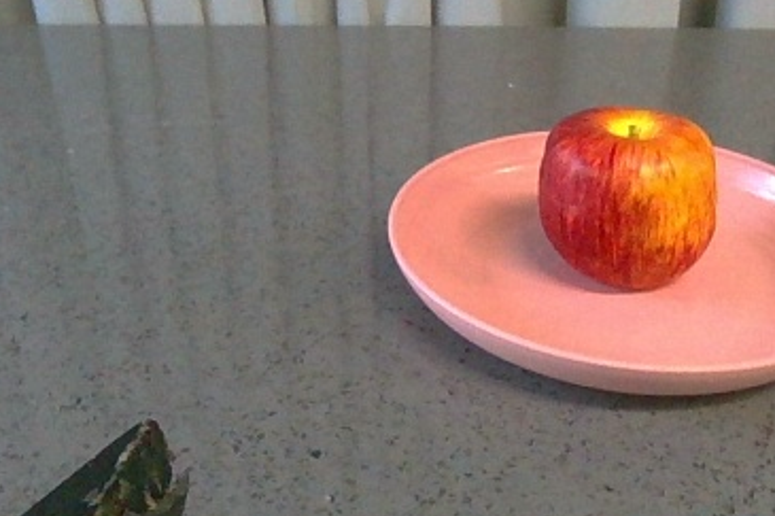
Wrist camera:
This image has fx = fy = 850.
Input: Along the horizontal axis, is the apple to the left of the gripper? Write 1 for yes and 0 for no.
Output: 0
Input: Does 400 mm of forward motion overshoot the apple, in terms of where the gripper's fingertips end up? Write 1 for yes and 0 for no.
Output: 1
